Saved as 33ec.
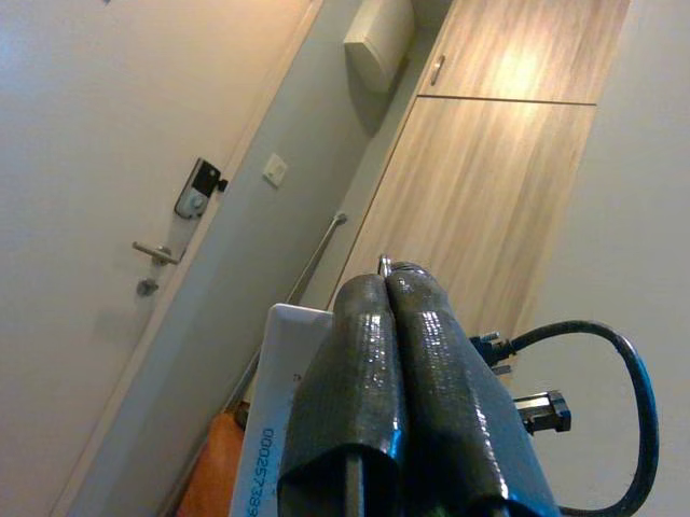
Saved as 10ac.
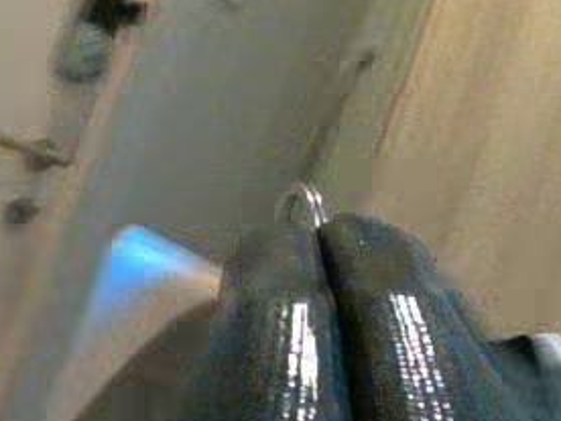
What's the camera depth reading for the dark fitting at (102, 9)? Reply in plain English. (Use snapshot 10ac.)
1056 mm, roughly.
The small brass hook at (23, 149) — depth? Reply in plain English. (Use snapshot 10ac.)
Looks like 1000 mm.
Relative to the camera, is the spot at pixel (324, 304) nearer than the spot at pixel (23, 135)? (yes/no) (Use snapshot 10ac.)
yes
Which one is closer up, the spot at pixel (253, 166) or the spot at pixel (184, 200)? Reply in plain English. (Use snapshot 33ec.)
Going with the spot at pixel (184, 200).
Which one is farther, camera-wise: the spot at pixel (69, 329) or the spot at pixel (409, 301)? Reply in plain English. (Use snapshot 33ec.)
That's the spot at pixel (69, 329).
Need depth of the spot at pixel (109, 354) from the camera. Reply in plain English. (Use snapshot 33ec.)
That's 965 mm.
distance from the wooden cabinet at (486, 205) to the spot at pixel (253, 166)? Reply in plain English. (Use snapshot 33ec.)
It comes to 611 mm.
